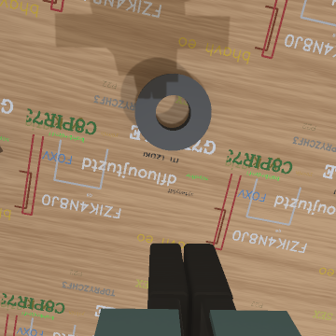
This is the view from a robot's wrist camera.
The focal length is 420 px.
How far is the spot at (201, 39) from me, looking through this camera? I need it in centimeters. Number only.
37.9

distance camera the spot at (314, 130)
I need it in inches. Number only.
15.9

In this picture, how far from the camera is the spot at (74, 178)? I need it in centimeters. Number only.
40.3

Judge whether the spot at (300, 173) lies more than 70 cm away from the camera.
no

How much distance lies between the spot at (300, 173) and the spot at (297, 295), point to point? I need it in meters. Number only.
0.135

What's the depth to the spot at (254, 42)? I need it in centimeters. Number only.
38.2

